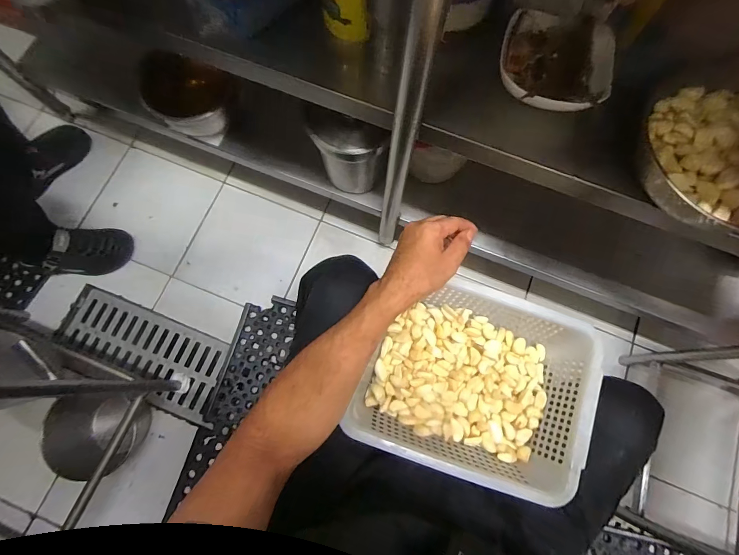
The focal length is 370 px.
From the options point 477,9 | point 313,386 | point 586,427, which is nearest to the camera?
point 313,386

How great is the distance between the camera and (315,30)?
1.777 feet

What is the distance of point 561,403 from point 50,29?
4.803ft

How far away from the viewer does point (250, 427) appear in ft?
1.333

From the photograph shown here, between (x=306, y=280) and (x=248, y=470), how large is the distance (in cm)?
24.6

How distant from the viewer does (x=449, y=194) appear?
38.12 inches

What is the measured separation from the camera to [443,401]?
20.52 inches

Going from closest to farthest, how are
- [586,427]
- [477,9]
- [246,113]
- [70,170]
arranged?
[586,427], [477,9], [246,113], [70,170]

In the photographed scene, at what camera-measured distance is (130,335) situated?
0.919 m

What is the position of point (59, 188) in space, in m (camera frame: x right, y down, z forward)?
(-0.772, -0.222, 0.916)

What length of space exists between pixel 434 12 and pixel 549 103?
21.0 cm

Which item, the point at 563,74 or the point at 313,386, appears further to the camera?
the point at 563,74

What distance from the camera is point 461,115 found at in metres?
0.599

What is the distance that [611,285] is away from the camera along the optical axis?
0.937m

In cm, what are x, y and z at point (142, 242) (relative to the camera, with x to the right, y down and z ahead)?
(-72.6, -11.3, 117.8)

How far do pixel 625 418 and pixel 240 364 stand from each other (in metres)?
0.791

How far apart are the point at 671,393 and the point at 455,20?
0.876 metres

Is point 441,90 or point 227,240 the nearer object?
point 441,90

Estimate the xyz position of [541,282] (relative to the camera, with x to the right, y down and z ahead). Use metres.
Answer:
(0.468, 0.013, 1.002)

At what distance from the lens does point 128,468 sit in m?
0.829

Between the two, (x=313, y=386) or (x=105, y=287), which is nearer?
(x=313, y=386)

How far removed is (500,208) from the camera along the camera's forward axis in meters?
1.006

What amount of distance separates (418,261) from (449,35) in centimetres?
36.1
